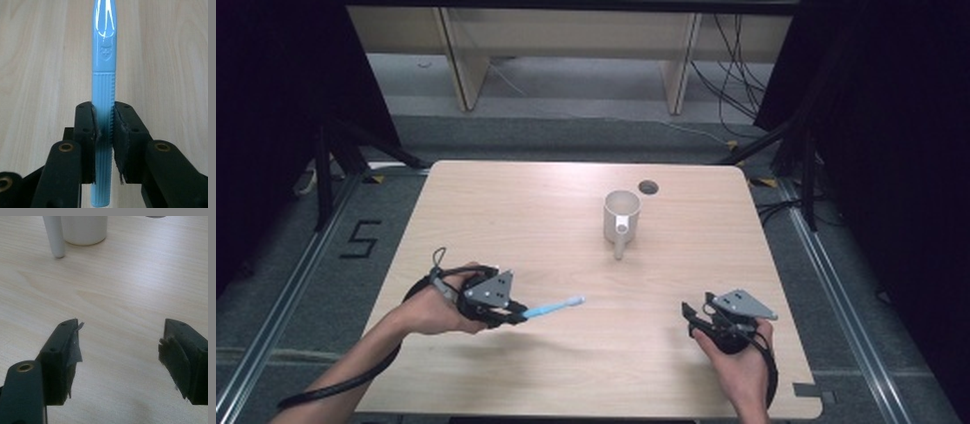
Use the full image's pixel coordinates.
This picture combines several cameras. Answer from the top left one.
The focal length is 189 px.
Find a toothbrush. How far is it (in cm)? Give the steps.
Pixel: (103, 65)
Edges: (91, 103), (113, 104)
Size in pixels = √((113 − 91)² + (104 − 103)²) = 22 px
Real size ≈ 1.0 cm
Depth = focal length × real size ÷ size in pixels = 189 × 1.0 ÷ 22 = 8.6 cm
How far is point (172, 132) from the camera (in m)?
0.16
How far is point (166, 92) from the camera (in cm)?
16.9
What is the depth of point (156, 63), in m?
0.18
